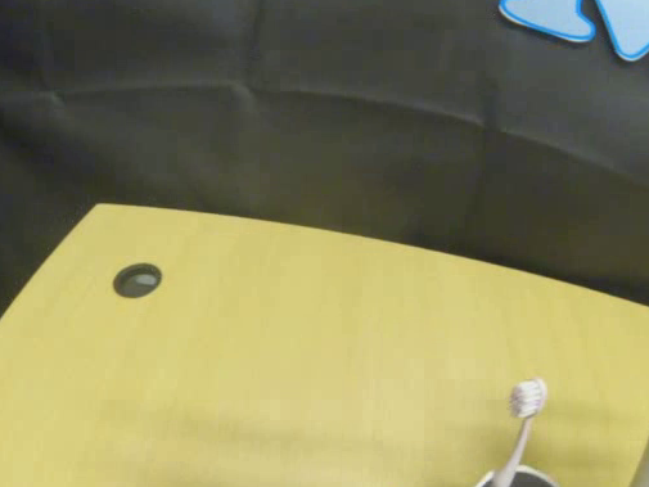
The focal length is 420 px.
The image puts pixel x=203, y=271 at a depth of 47.5cm.
The estimated depth of pixel x=343, y=398 from the camera is 34.7cm.
The z-distance from the camera to pixel x=197, y=98 is 49.4cm.
In terms of distance to the camera, between pixel x=289, y=319 and pixel x=273, y=194 the larger belongs to pixel x=273, y=194.
Pixel x=77, y=210 has a depth from the camera of 61.6cm.
The estimated distance from pixel x=77, y=210 to pixel x=343, y=398 is 56.7cm.
In this image, the depth of pixel x=510, y=332 is roughly 45.7cm.
